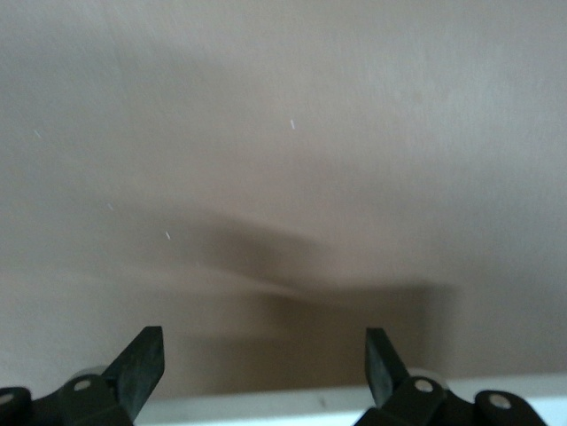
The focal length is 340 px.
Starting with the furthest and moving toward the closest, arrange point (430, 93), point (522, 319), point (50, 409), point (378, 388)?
point (522, 319)
point (430, 93)
point (378, 388)
point (50, 409)

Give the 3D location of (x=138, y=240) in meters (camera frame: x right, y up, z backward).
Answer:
(-0.086, -0.014, -0.200)

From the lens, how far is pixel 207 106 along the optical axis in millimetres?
174

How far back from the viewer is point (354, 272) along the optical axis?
210 millimetres

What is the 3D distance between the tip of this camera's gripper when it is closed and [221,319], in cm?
6.4

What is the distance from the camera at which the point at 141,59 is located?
0.545ft

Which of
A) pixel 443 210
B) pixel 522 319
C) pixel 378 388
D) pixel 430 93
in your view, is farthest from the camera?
pixel 522 319

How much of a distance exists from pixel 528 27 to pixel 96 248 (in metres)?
0.256

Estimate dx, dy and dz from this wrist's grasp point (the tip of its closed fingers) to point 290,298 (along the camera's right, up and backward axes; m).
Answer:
(0.013, 0.011, -0.051)

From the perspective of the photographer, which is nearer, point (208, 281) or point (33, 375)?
point (208, 281)

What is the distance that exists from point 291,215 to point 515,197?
128 mm

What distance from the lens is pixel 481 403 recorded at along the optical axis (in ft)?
0.314

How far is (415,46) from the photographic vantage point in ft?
0.546

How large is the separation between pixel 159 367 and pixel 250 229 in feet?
0.277

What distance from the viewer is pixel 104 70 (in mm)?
168

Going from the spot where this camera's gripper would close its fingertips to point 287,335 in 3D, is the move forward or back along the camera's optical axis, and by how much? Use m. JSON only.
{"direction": "forward", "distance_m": 0.061}

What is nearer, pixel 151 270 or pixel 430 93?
pixel 430 93

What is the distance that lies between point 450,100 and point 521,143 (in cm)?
4.8

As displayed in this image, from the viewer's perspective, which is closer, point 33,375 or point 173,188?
point 173,188

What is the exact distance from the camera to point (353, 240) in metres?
0.202

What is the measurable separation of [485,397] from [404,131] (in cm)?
12.7

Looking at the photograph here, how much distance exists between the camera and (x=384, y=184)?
0.191 m

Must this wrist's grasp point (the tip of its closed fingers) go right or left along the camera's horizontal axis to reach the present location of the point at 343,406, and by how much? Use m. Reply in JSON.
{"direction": "right", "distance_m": 0.034}

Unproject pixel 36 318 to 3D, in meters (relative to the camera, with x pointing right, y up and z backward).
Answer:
(-0.159, -0.064, -0.216)

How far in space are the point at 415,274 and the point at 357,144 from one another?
0.090 m

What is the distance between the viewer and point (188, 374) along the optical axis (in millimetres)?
235

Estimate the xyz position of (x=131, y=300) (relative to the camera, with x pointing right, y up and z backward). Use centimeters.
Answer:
(-9.7, -5.2, -21.3)
